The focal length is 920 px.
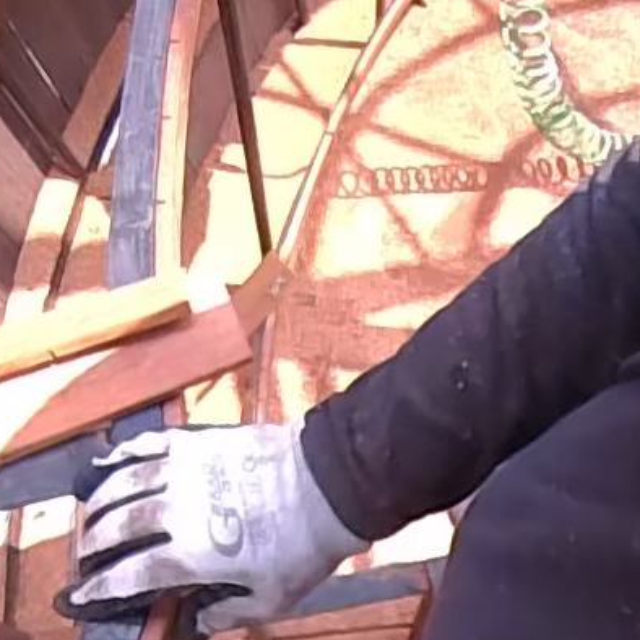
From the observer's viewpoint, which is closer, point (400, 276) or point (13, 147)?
point (13, 147)

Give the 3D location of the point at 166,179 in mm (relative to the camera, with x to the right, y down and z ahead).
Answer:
(-101, -92, 592)

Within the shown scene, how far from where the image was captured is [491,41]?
5.706 feet

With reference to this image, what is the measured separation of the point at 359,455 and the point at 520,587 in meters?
0.138

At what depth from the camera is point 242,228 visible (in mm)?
1579

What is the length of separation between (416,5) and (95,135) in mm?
758

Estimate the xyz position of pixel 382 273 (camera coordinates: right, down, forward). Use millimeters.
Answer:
(100, -77, 1487)

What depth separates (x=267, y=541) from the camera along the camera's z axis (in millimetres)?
436

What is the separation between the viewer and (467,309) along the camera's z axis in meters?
0.434

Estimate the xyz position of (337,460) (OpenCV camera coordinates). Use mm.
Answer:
(8, 66, 441)

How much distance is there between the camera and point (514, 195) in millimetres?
1522

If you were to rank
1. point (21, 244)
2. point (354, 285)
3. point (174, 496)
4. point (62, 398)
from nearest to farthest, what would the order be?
point (174, 496) < point (62, 398) < point (21, 244) < point (354, 285)

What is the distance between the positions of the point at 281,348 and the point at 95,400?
95.2cm

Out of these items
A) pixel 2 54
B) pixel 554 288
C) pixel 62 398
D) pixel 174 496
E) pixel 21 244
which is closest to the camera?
pixel 554 288

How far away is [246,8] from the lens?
159.3 cm

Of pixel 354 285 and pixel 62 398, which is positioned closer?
pixel 62 398

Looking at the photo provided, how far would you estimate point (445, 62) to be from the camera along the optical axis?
1.704 metres

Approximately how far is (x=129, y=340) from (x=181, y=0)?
11.55 inches

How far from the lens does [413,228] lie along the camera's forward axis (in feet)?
5.009

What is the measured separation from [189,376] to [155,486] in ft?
0.248

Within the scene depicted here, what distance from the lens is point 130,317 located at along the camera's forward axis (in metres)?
0.502

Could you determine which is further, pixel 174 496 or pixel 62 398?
pixel 62 398

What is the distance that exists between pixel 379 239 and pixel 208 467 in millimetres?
1092
